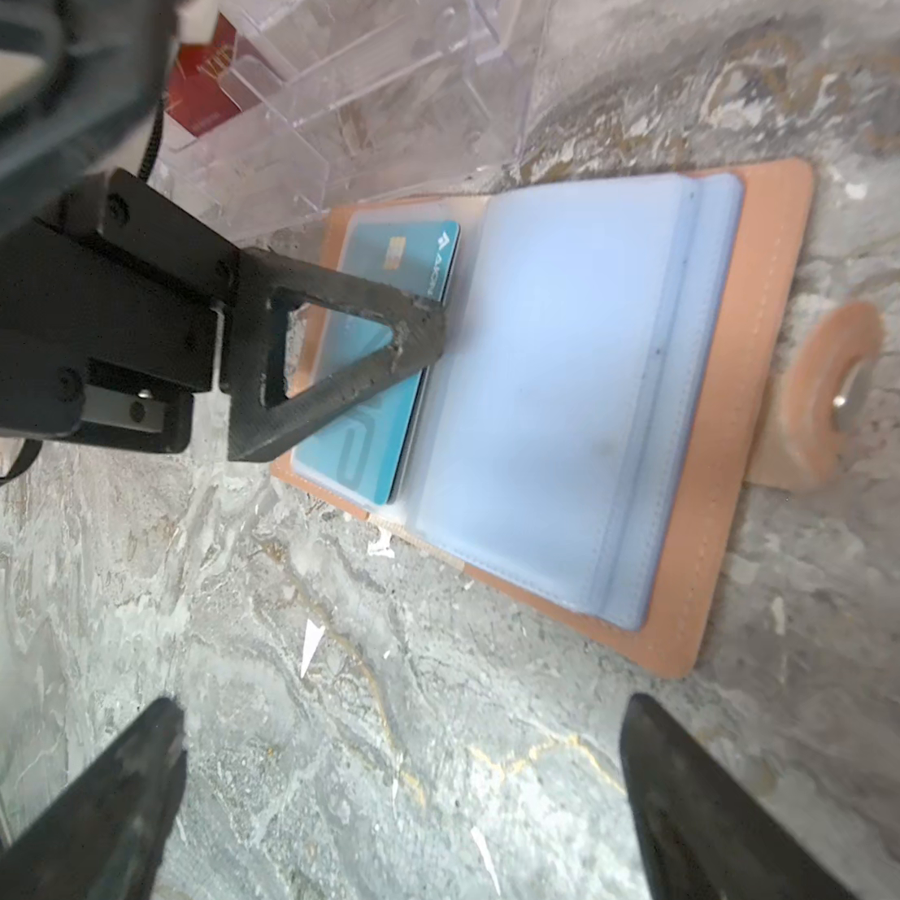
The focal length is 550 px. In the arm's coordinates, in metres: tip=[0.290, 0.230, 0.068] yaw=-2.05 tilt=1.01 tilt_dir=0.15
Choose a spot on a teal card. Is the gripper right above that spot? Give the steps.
Teal card: pixel (370, 443)
Going straight down, the gripper lands at: (563, 689)
Offset right in the image ≈ -0.058 m
Offset up in the image ≈ 0.066 m
Image right, in the arm's axes = (cos(yaw), sin(yaw)) = (cos(-2.05), sin(-2.05)) = (-0.461, -0.887)
Image up, in the arm's axes = (-sin(yaw), cos(yaw)) = (0.887, -0.461)
Move = offset right · image right + offset up · image up = -0.058 · (-0.461, -0.887) + 0.066 · (0.887, -0.461) = (0.085, 0.021) m
New position = tip + move = (0.290, 0.230) + (0.085, 0.021) = (0.375, 0.251) m
Distance to move = √(0.085² + 0.021²) = 0.088 m
Lined up (within 0.02 m)? 0.088 ≥ 0.02, so no
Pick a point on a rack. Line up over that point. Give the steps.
Rack: pixel (391, 30)
Going straight down, the gripper lands at: (563, 689)
Offset right in the image ≈ -0.055 m
Offset up in the image ≈ 0.234 m
Image right, in the arm's axes = (cos(yaw), sin(yaw)) = (cos(-2.05), sin(-2.05)) = (-0.461, -0.887)
Image up, in the arm's axes = (-sin(yaw), cos(yaw)) = (0.887, -0.461)
Move = offset right · image right + offset up · image up = -0.055 · (-0.461, -0.887) + 0.234 · (0.887, -0.461) = (0.233, -0.059) m
New position = tip + move = (0.290, 0.230) + (0.233, -0.059) = (0.523, 0.171) m
Distance to move = √(0.233² + (-0.059)²) = 0.240 m
Already lined up (within 0.02 m)? 0.240 ≥ 0.02, so no
